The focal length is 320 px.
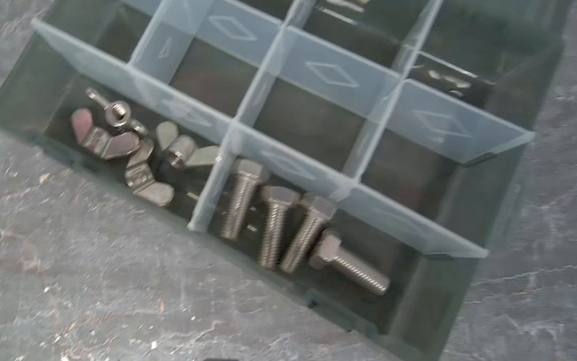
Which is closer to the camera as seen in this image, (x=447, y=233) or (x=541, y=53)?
(x=447, y=233)

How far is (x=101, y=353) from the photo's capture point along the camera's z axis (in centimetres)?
19.7

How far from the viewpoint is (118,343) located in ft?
0.66

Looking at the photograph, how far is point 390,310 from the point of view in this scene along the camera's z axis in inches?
9.01

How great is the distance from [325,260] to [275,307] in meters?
0.05

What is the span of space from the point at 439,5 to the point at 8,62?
31.4 cm

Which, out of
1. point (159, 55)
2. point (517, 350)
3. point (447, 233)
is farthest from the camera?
point (517, 350)

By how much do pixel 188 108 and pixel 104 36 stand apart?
121 millimetres

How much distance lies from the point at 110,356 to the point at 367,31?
28.9 cm

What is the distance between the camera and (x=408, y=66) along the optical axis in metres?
0.20

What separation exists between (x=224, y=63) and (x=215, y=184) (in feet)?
0.35

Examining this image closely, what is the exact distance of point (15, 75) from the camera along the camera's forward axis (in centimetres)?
18.4

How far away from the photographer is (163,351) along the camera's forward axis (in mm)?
203

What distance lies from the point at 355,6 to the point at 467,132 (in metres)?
0.11

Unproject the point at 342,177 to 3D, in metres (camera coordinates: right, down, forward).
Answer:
(0.027, -0.001, 0.185)

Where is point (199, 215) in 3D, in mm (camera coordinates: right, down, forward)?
(-51, 18, 176)

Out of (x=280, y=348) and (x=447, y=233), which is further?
(x=280, y=348)

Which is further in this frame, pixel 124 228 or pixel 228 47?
pixel 228 47

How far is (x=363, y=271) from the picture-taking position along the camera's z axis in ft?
0.71

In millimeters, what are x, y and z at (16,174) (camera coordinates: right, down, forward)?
(-211, -5, 215)

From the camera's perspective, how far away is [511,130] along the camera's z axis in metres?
0.20

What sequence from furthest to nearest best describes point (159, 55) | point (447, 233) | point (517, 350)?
point (517, 350)
point (159, 55)
point (447, 233)

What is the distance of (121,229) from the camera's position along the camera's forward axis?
21.7cm
